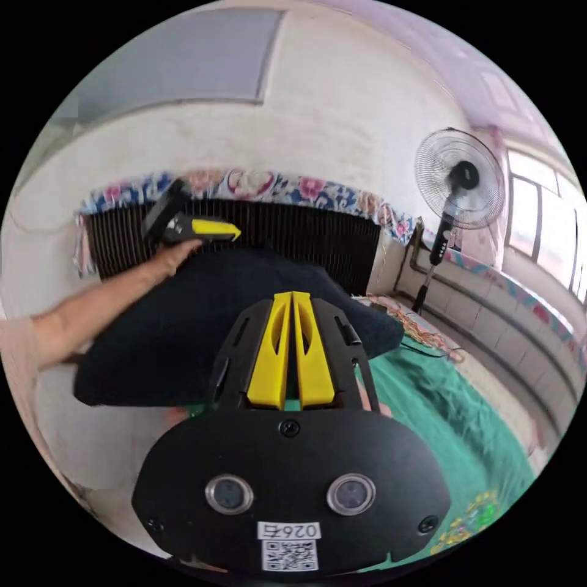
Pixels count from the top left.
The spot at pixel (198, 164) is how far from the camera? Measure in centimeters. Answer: About 61.6 centimeters
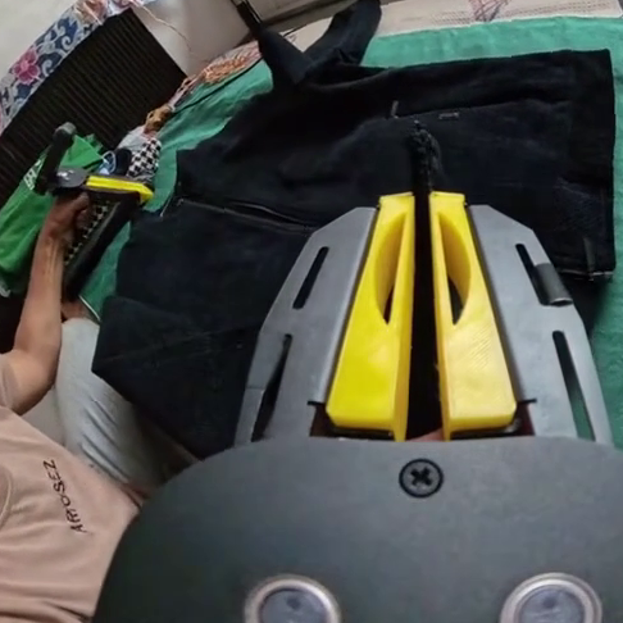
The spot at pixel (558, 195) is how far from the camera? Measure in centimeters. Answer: About 32.8 centimeters
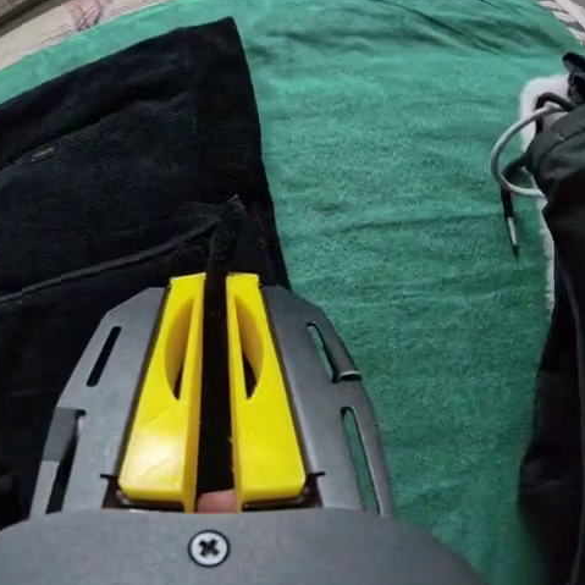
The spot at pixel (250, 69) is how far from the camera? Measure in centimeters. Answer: About 37.1 centimeters
